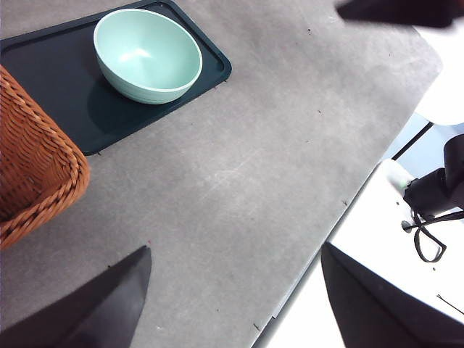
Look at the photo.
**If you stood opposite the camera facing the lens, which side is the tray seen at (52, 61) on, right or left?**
Right.

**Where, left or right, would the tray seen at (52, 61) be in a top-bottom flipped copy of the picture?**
Left.

